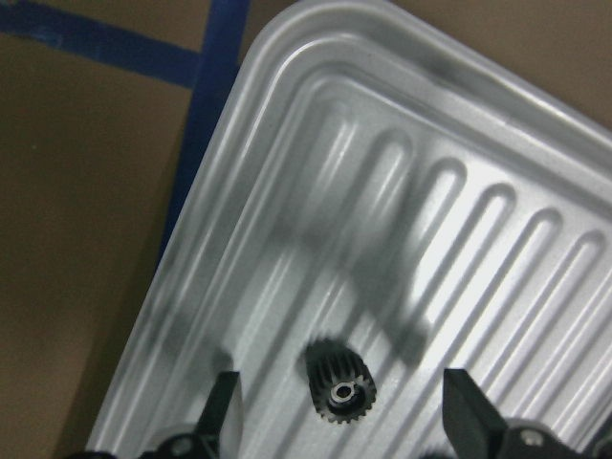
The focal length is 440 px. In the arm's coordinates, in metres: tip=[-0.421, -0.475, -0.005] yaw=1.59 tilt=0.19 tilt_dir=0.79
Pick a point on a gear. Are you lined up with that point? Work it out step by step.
Gear: pixel (342, 389)
Going straight down, the gripper lands at: (340, 389)
Gap right in the picture ≈ -0.001 m
Gap up in the picture ≈ 0.005 m
Picture right, in the arm's axes = (cos(yaw), sin(yaw)) = (cos(1.59), sin(1.59)) = (-0.019, 1.000)
Picture up, in the arm's axes = (-sin(yaw), cos(yaw)) = (-1.000, -0.019)
Move = gap right × picture right + gap up × picture up = -0.001 × (-0.019, 1.000) + 0.005 × (-1.000, -0.019) = (-0.005, -0.001) m
Goal = tip + move = (-0.421, -0.475) + (-0.005, -0.001) = (-0.426, -0.476) m
Length of the move = √((-0.005)² + (-0.001)²) = 0.005 m
Lined up (within 0.02 m)? 0.005 < 0.02, so yes
